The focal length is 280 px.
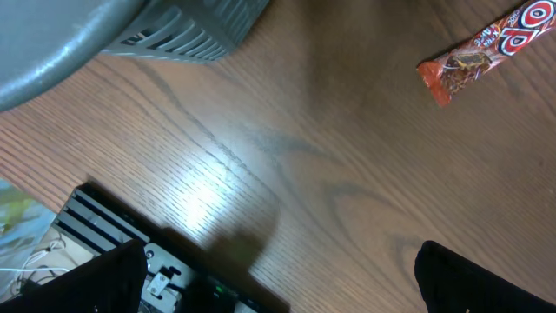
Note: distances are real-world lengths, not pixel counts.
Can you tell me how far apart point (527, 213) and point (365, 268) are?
21.0cm

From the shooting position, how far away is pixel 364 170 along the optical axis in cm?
33.8

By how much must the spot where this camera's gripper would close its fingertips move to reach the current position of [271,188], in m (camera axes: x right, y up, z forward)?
(-0.010, -0.004, 0.248)

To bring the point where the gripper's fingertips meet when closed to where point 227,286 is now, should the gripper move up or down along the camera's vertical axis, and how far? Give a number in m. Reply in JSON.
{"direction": "down", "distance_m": 0.125}

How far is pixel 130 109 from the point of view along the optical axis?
0.329m

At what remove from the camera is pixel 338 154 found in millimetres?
335

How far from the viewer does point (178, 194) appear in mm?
347

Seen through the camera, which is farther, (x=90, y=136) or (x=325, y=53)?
(x=90, y=136)

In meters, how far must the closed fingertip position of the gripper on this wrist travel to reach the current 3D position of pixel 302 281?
0.300

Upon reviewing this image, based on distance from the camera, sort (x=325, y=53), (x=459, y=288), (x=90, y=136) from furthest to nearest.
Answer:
(x=90, y=136) > (x=325, y=53) > (x=459, y=288)

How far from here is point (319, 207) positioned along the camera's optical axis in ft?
1.136

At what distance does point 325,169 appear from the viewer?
13.29 inches

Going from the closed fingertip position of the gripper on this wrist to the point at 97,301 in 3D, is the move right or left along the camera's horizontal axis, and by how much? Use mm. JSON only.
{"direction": "left", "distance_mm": 47}

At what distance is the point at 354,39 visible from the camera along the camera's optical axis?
0.312 metres

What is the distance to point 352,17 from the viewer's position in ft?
1.011

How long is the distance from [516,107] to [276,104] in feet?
0.911

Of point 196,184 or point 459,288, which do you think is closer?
point 459,288

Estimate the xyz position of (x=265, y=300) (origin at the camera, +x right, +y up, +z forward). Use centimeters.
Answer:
(-1.9, -18.9, 37.0)

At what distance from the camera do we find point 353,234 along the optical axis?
35.2 centimetres

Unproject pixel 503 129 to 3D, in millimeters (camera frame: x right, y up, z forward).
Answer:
(262, 33, 327)

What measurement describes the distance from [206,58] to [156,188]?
182mm

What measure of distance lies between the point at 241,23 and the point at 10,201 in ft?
3.710

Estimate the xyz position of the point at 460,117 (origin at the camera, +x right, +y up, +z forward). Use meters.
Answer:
(0.210, 0.046, 0.326)

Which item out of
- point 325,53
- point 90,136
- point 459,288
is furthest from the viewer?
point 90,136

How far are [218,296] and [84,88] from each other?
29.1cm

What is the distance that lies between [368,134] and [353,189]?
69 mm
